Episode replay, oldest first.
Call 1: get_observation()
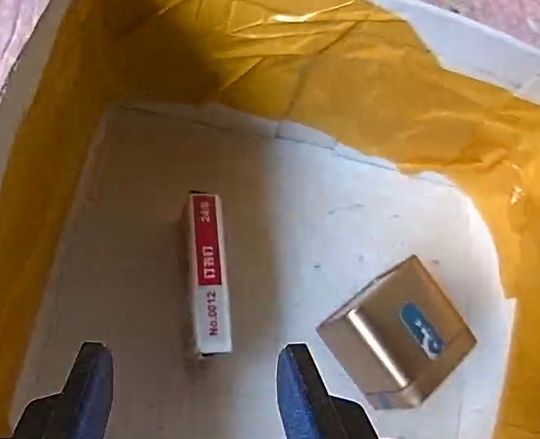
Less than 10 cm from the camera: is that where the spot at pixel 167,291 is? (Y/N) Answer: N
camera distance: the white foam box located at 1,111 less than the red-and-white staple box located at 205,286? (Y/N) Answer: Y
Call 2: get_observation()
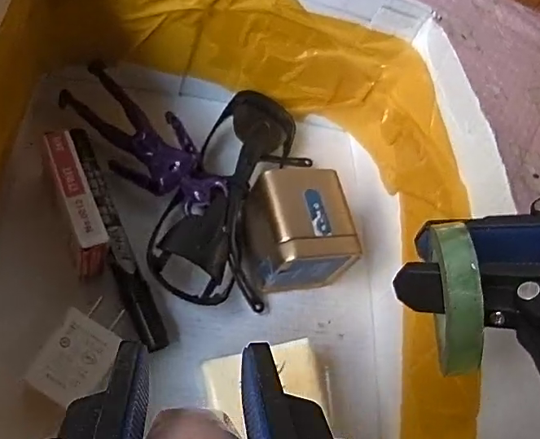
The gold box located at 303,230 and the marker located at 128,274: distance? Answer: 8.9 cm
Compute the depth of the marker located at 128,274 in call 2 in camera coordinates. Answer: 24.3 cm
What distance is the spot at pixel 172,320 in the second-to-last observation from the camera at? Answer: 22.8 cm
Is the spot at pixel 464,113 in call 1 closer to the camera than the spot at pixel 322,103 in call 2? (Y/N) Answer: Y
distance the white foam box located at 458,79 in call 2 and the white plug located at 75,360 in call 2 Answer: 23.1 cm
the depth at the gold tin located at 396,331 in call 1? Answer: 20.2 cm
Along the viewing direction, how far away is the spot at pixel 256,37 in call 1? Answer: 20.3 cm
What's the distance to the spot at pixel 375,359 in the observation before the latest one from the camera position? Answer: 20.0 cm
